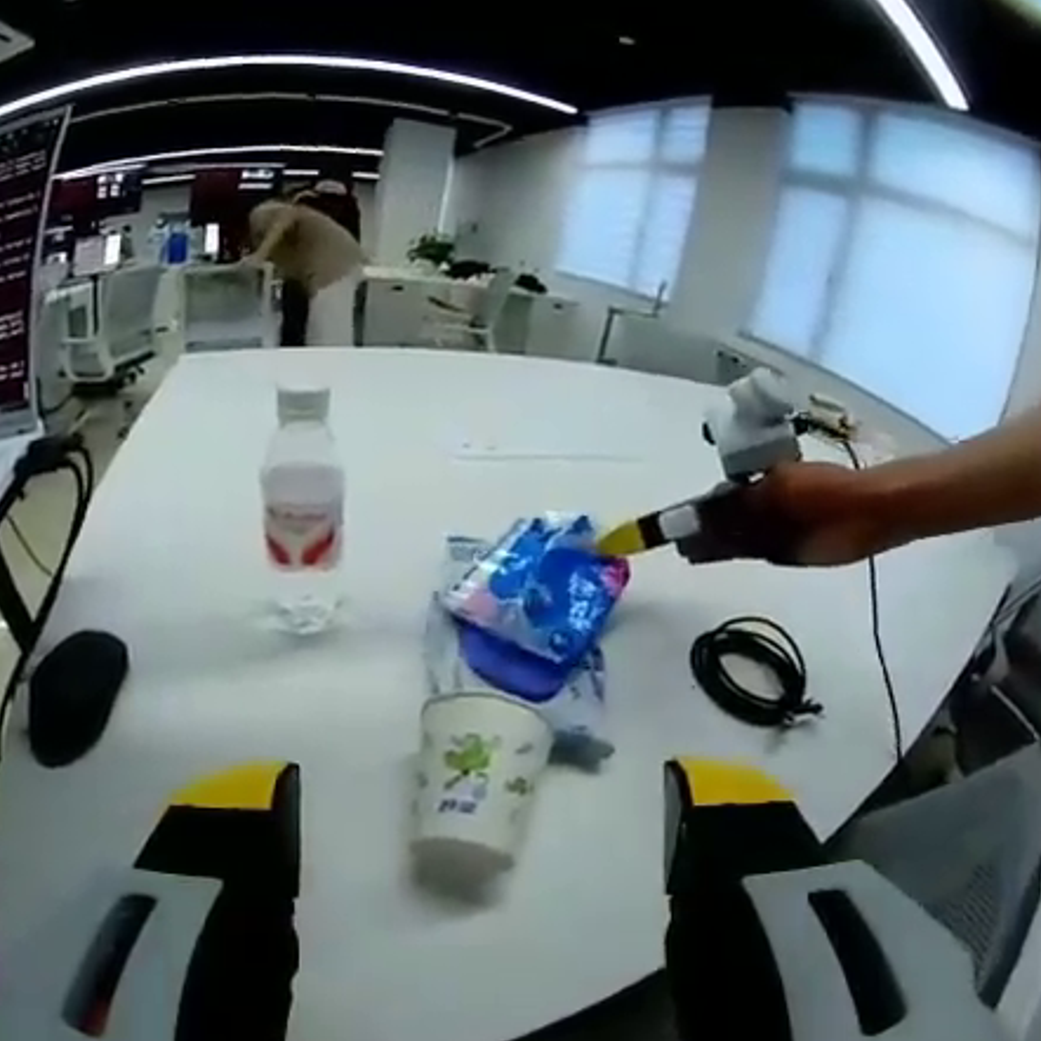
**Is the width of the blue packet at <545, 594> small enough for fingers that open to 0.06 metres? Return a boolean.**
False

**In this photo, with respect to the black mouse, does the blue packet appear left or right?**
Right.

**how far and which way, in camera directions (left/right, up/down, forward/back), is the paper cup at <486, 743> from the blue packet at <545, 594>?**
Left: 0.043 metres, down: 0.059 metres, back: 0.134 metres.

